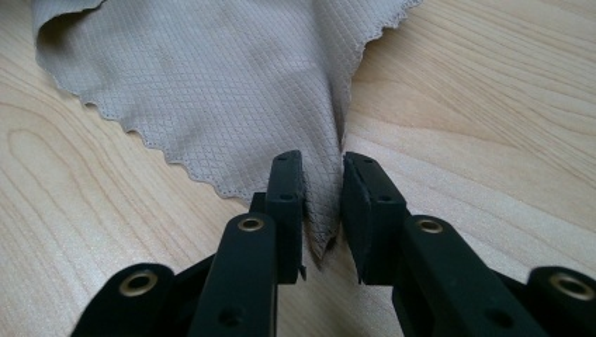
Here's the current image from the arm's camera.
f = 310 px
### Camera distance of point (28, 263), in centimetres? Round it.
It's 11 centimetres away.

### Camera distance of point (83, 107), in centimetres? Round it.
It's 13 centimetres away.

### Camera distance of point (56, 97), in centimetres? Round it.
It's 14 centimetres away.

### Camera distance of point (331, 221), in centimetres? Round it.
It's 9 centimetres away.

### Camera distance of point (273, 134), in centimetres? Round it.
It's 11 centimetres away.

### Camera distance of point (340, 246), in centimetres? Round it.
It's 9 centimetres away.

